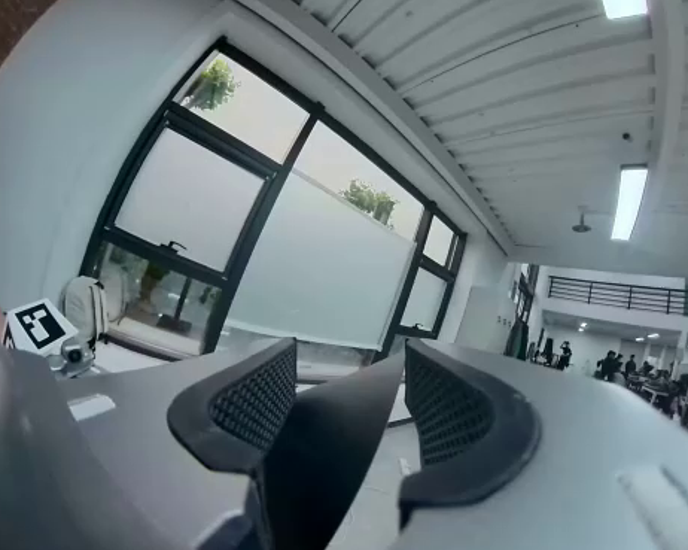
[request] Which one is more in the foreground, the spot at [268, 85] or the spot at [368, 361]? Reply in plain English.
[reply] Should be the spot at [268, 85].
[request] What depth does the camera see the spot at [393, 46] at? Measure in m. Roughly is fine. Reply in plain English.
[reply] It's roughly 1.0m from the lens.
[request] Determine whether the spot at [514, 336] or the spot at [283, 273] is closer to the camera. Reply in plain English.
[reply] Should be the spot at [283, 273].
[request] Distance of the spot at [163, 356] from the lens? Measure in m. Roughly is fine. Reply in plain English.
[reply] Somewhere near 1.3m.
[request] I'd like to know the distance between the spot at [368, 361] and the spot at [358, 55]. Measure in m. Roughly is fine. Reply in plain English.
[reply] Straight line: 2.9m.
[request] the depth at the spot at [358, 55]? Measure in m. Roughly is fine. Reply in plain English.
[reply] The camera is 1.2m from the spot at [358, 55].
